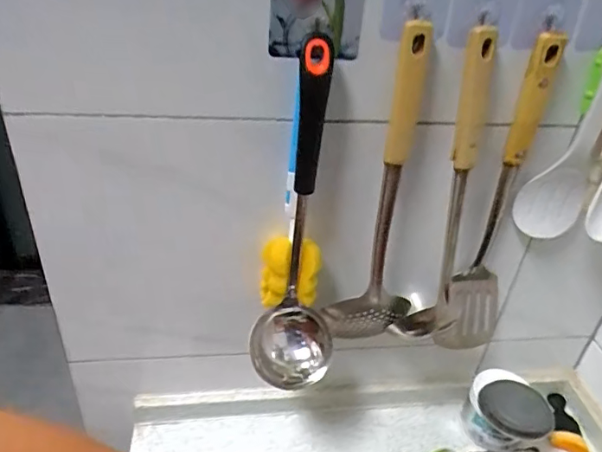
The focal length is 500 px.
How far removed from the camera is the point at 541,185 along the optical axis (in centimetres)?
51.4

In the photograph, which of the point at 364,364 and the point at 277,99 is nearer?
the point at 277,99

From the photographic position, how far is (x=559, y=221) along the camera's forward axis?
0.541 meters

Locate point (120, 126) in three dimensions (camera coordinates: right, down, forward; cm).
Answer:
(-15.4, -8.4, 43.0)

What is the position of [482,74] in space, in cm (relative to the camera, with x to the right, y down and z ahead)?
(15.4, -12.8, 42.7)

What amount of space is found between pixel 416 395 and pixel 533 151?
0.367m

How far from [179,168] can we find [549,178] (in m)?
0.365

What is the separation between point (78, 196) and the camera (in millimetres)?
529

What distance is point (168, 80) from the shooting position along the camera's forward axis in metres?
0.416

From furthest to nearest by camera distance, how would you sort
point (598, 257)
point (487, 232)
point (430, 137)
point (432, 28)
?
point (598, 257)
point (487, 232)
point (430, 137)
point (432, 28)

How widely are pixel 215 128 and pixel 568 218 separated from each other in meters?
0.382

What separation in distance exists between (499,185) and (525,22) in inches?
6.02

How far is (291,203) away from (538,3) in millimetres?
271

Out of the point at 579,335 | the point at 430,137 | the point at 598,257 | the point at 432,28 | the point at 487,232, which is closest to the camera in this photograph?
the point at 432,28

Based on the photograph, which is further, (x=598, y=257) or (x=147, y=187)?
(x=598, y=257)

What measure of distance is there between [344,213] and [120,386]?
0.346 m

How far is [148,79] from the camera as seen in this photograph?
1.303ft

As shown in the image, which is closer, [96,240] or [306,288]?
[306,288]

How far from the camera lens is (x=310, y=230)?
0.538 m

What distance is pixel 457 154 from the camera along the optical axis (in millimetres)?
452

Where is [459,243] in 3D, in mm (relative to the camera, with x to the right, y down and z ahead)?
(175, 20, 556)

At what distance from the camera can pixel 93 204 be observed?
53.3 centimetres

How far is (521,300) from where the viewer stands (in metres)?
0.635
